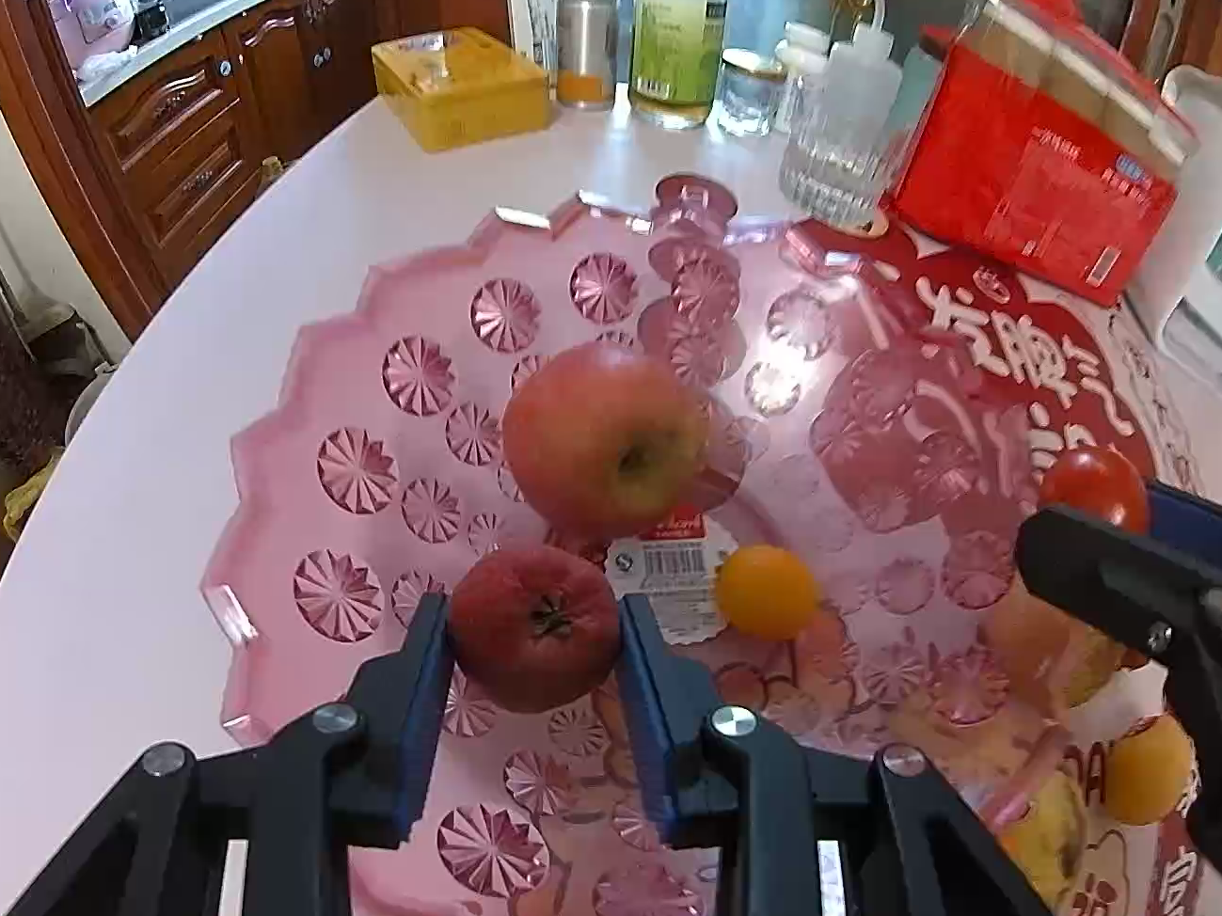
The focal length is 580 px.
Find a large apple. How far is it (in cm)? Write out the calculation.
Pixel: (604, 432)
Opposite edges: (535, 510), (671, 370)
Size in pixels = √((671 − 535)² + (510 − 370)²) = 195 px
Real size ≈ 6.1 cm
Depth = focal length × real size / size in pixels = 580 × 6.1 / 195 = 18.1 cm
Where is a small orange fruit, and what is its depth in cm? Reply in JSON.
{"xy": [769, 592], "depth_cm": 17.1}
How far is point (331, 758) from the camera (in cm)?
7.0
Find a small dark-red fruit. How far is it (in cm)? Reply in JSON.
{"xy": [535, 629], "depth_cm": 10.0}
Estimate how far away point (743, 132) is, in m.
0.391
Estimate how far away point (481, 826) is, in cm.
12.5
